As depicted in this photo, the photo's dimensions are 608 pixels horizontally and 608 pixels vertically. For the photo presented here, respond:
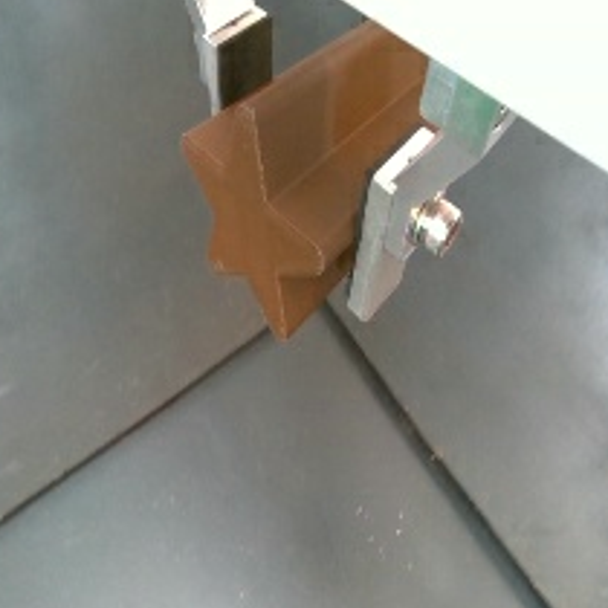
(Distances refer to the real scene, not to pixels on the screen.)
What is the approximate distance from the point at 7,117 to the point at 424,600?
0.30 meters

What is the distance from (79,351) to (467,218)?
242mm

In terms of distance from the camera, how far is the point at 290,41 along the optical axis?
310 millimetres

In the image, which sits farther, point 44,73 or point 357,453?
point 357,453

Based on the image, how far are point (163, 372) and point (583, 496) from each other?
243 millimetres

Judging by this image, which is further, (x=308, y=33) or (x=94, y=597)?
(x=308, y=33)

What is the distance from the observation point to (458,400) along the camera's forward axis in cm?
27.9

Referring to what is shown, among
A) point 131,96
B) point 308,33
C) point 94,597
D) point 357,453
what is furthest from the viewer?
point 308,33

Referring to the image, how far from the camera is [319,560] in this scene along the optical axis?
258 millimetres

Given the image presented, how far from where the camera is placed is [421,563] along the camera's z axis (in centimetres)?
26.2

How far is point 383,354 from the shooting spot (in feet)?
1.00

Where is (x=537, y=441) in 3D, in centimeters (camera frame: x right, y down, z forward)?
(12.8, 5.7, 25.7)

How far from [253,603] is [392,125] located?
201 mm

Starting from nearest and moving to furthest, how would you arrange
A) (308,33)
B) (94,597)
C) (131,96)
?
(94,597) < (131,96) < (308,33)

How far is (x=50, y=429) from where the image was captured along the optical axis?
0.25 metres

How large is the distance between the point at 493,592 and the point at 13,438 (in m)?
0.28

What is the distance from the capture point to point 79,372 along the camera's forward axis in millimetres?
260

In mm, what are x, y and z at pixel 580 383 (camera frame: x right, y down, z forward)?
(146, 32, 249)

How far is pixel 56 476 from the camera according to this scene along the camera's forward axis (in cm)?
25.8

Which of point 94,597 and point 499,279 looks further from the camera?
point 499,279

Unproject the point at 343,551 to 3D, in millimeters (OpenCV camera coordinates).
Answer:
(22, 107, 261)

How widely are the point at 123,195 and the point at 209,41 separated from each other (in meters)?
0.15

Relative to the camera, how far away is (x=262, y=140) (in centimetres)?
11.4
